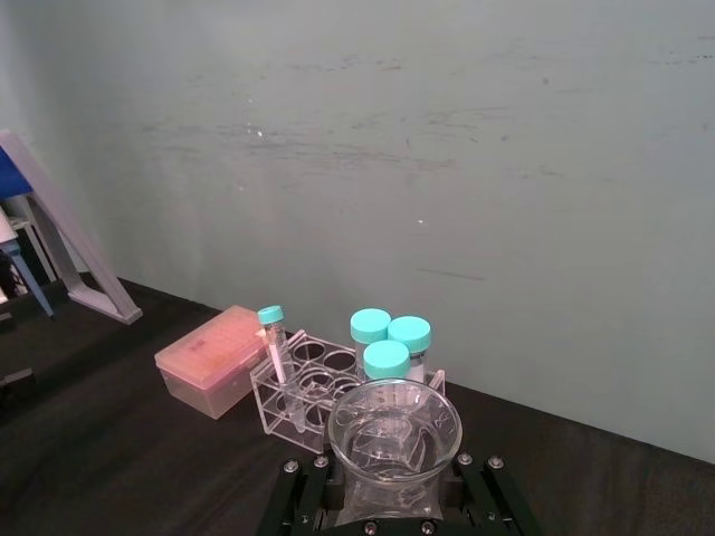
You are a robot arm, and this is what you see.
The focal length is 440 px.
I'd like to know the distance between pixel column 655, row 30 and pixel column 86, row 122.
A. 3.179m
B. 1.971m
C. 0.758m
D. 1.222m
D.
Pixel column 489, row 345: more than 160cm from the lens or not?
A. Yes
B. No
B.
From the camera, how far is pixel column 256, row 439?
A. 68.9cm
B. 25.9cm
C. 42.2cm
C.
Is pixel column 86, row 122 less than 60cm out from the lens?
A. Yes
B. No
B.
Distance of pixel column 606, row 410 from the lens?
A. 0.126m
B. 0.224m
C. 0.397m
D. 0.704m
D.
